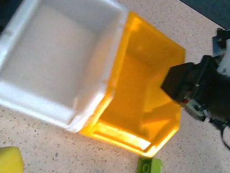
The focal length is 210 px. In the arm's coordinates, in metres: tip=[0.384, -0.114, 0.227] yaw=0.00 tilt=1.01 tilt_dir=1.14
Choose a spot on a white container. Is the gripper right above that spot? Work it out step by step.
White container: pixel (31, 108)
Spot straight below the gripper: (33, 166)
Error right in the picture ≈ -0.019 m
Error up in the picture ≈ 0.059 m
Picture right, in the arm's axes = (cos(yaw), sin(yaw)) = (cos(0.00), sin(0.00)) = (1.000, 0.000)
Picture up, in the arm's axes = (-sin(yaw), cos(yaw)) = (0.000, 1.000)
Move = error right × picture right + error up × picture up = -0.019 × (1.000, 0.000) + 0.059 × (0.000, 1.000) = (-0.019, 0.059) m
Target = tip + move = (0.384, -0.114) + (-0.019, 0.059) = (0.365, -0.055) m
Distance to move = √((-0.019)² + 0.059²) = 0.062 m
Lined up (within 0.02 m)? 0.062 ≥ 0.02, so no
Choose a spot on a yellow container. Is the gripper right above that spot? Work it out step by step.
Yellow container: pixel (135, 138)
Spot straight below the gripper: (33, 166)
Error right in the picture ≈ 0.119 m
Error up in the picture ≈ 0.037 m
Picture right, in the arm's axes = (cos(yaw), sin(yaw)) = (cos(0.00), sin(0.00)) = (1.000, 0.000)
Picture up, in the arm's axes = (-sin(yaw), cos(yaw)) = (0.000, 1.000)
Move = error right × picture right + error up × picture up = 0.119 × (1.000, 0.000) + 0.037 × (0.000, 1.000) = (0.119, 0.037) m
Target = tip + move = (0.384, -0.114) + (0.119, 0.037) = (0.503, -0.077) m
Distance to move = √(0.119² + 0.037²) = 0.125 m
Lined up (within 0.02 m)? 0.125 ≥ 0.02, so no
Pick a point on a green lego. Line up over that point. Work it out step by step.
Green lego: pixel (149, 169)
Spot straight below the gripper: (33, 166)
Error right in the picture ≈ 0.158 m
Error up in the picture ≈ -0.002 m
Picture right, in the arm's axes = (cos(yaw), sin(yaw)) = (cos(0.00), sin(0.00)) = (1.000, 0.000)
Picture up, in the arm's axes = (-sin(yaw), cos(yaw)) = (0.000, 1.000)
Move = error right × picture right + error up × picture up = 0.158 × (1.000, 0.000) + (-0.002) × (0.000, 1.000) = (0.158, -0.002) m
Target = tip + move = (0.384, -0.114) + (0.158, -0.002) = (0.542, -0.116) m
Distance to move = √(0.158² + (-0.002)²) = 0.158 m
Already lined up (within 0.02 m)? 0.158 ≥ 0.02, so no
